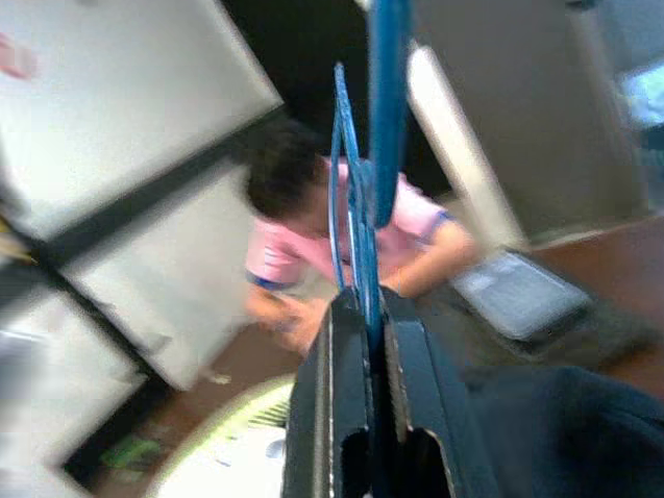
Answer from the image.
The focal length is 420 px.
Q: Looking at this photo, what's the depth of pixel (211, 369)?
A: 94.3 cm
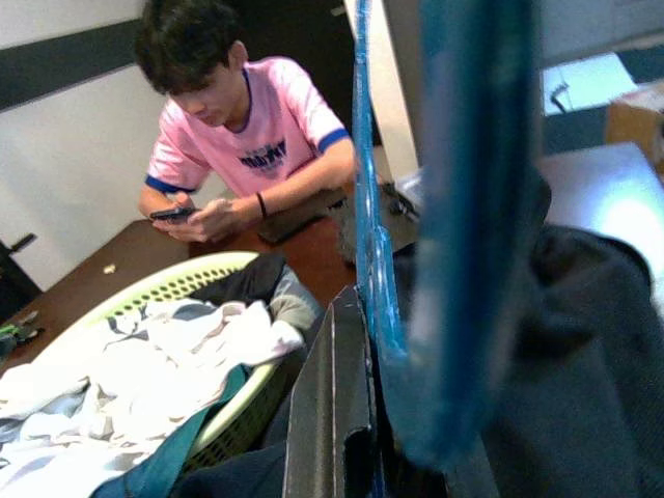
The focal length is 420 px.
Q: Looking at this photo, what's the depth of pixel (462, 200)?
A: 7.1 cm
